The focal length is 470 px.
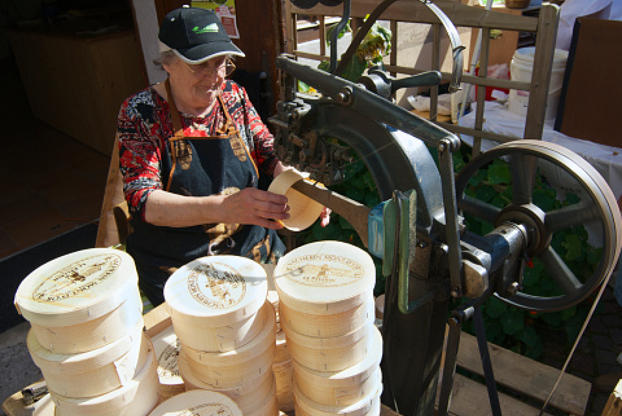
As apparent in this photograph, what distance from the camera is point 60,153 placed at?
246 inches

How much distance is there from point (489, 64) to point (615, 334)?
9.70ft

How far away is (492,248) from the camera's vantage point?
4.33 ft

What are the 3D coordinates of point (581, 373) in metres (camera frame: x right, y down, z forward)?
(1.68, 1.03, 2.93)

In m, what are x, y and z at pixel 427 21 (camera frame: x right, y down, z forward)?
(0.66, -1.06, 2.69)

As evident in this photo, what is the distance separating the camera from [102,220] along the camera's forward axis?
2803 millimetres

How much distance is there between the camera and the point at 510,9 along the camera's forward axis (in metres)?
4.92

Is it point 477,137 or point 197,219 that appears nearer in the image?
point 197,219

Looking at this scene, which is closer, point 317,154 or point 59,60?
point 317,154

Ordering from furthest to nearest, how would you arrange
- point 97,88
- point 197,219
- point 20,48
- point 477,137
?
point 20,48 → point 97,88 → point 477,137 → point 197,219

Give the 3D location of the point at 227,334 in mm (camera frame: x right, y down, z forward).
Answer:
(-195, 295, 1111)

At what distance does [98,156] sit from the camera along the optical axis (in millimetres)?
6064

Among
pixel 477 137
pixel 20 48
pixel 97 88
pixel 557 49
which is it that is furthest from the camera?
pixel 20 48

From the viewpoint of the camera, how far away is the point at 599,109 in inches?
123

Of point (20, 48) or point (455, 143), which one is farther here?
point (20, 48)

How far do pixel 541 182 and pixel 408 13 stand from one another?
1.41 metres

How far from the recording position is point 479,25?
2476mm

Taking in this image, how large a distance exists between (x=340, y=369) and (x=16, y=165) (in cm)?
623

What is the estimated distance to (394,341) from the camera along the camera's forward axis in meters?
1.49

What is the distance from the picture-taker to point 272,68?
3594mm

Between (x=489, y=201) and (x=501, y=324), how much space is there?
0.76 m

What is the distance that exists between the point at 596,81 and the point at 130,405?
3.26 m

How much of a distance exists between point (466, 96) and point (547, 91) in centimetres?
150
